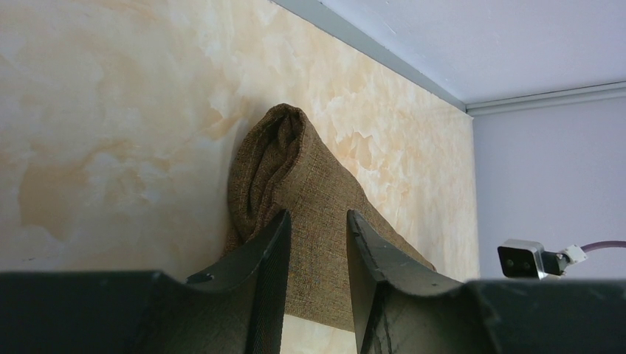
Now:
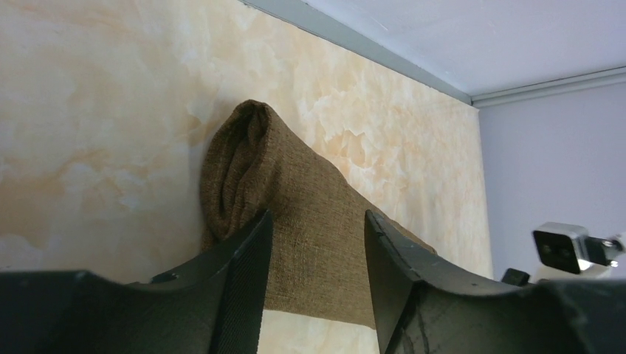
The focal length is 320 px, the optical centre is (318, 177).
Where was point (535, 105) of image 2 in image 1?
[527, 115]
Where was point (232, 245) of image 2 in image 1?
[263, 245]
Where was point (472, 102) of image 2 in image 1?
[466, 110]
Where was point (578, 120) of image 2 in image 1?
[568, 133]
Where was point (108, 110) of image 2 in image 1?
[133, 99]
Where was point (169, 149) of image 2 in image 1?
[191, 142]
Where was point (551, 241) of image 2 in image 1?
moved
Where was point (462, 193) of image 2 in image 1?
[456, 199]
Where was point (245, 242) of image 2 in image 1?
[275, 241]
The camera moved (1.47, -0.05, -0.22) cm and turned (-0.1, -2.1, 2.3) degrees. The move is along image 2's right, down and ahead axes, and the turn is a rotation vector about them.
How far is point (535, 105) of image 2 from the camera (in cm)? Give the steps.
Match in image 1: (527, 115)
Lens distortion: small
Without the rotation = (527, 115) rotated by (0.1, 2.1, -2.3) degrees = (541, 104)
Parallax in x = 541 - 535 = 6 px, too small to triangulate
Estimated depth ~ 74.8 cm
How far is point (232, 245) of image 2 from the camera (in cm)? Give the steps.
Match in image 1: (263, 245)
Lens distortion: small
Without the rotation = (263, 245) rotated by (0.1, 2.1, -2.3) degrees = (278, 246)
Parallax in x = 278 - 232 = 46 px
Pixels from centre = 278 - 318 = -40 px
Depth = (focal length * move right - pixels from centre * move ahead) / parallax = (320 * 1.47 - (-40) * (-0.22)) / 46 = (470.4 - 8.8) / 46 = 461.6 / 46 = 10.0 cm
